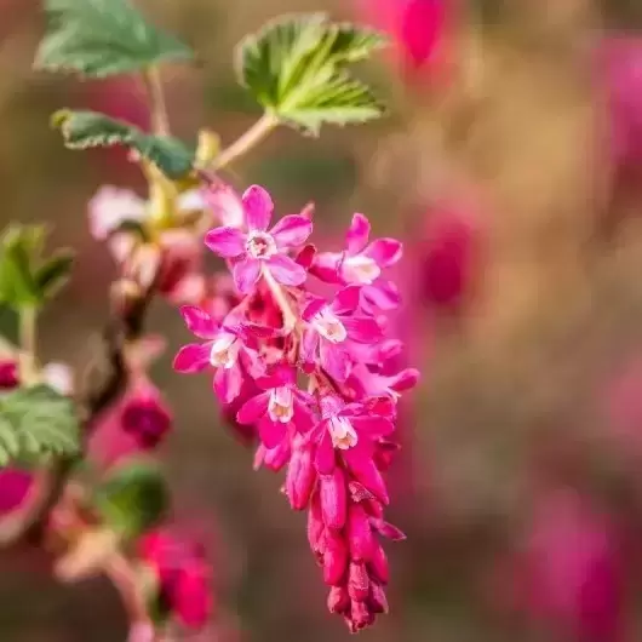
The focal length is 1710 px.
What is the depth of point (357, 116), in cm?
23.3
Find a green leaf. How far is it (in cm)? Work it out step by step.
Position in the image: (309, 70)
Endpoints: (236, 52), (380, 103)
Apparent size = √((380 − 236)² + (103 − 52)²) = 153 px
Physical size ≈ 2.2 cm
Depth = focal length × physical size ÷ apparent size = 1710 × 2.2 ÷ 153 = 24.6 cm
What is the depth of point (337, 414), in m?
0.203
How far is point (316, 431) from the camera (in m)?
0.203
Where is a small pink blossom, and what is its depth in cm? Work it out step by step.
Position in the image: (261, 242)
Endpoints: (215, 228), (305, 274)
Apparent size = √((305 − 215)² + (274 − 228)²) = 101 px
Physical size ≈ 1.3 cm
Depth = focal length × physical size ÷ apparent size = 1710 × 1.3 ÷ 101 = 22.0 cm
